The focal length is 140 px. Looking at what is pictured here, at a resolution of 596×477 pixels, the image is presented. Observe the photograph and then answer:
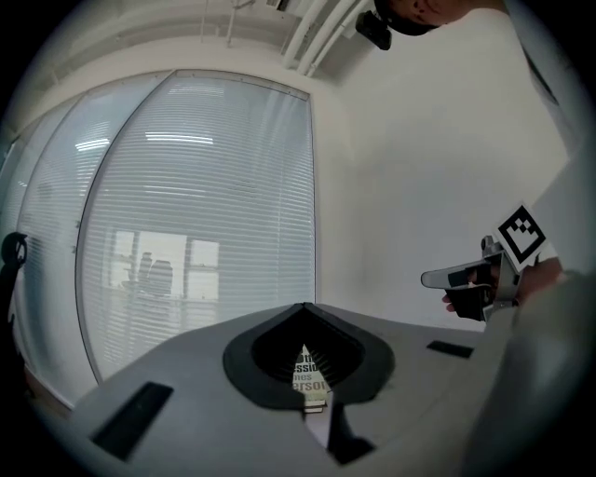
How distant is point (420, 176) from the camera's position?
42.2 centimetres

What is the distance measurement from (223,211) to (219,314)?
369 mm

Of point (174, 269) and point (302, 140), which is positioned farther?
point (302, 140)

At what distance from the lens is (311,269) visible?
57.2 cm

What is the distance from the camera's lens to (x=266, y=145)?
566 mm

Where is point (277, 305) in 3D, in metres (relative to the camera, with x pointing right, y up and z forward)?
(-0.083, -0.261, 0.505)

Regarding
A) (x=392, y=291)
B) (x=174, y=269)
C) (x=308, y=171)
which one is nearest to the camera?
(x=174, y=269)

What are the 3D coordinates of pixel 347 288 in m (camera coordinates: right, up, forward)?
(0.223, -0.233, 0.599)

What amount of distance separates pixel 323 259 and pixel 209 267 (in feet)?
1.424

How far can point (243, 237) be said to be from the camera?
48.7 centimetres

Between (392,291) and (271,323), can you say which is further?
(392,291)

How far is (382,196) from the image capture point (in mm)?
534

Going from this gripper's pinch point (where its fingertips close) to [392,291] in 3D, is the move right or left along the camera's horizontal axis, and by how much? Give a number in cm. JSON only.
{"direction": "right", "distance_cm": 37.4}

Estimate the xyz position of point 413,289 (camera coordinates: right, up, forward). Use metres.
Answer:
(0.437, -0.198, 0.427)

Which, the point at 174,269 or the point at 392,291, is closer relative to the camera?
the point at 174,269

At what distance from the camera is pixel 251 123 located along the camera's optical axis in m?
0.547

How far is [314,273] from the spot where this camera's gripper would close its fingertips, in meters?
0.472

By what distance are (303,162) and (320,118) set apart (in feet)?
1.267

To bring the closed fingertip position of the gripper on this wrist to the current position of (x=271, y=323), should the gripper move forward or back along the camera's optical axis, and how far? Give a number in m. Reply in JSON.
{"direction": "back", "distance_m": 0.034}

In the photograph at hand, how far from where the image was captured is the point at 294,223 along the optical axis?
581mm

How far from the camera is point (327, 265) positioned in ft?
1.894

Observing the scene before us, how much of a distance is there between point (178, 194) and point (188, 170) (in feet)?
0.336

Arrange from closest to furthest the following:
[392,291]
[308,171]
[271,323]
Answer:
[271,323] → [392,291] → [308,171]

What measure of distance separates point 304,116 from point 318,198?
21.70 inches

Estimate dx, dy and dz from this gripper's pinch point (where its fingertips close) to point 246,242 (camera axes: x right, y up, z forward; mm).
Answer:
(-197, 33, 379)

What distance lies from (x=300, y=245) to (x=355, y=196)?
13.64 inches

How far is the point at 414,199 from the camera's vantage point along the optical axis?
1.441 feet
